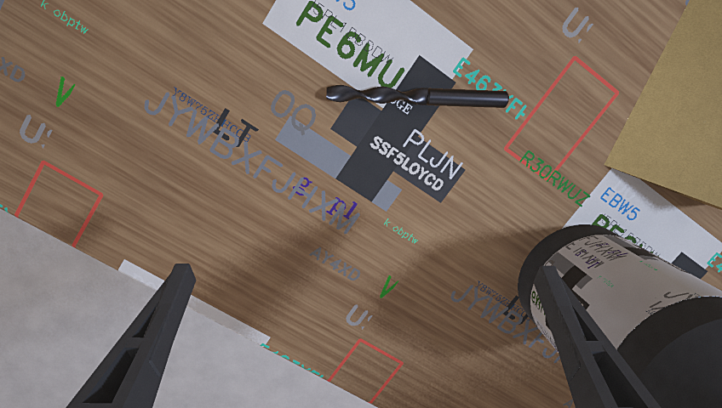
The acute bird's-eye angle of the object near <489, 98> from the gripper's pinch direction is 2 degrees.
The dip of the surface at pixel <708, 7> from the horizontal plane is 37 degrees.
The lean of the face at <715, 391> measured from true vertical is 35 degrees.
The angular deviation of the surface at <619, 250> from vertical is 0 degrees.
